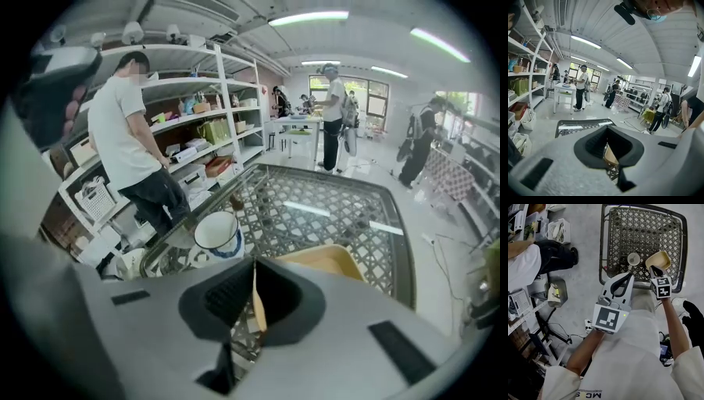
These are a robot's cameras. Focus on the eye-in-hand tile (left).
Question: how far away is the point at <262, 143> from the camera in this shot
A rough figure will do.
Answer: 2.5 m

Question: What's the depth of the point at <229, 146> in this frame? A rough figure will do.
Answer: 2.2 m

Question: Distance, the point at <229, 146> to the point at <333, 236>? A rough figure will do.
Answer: 2.3 m

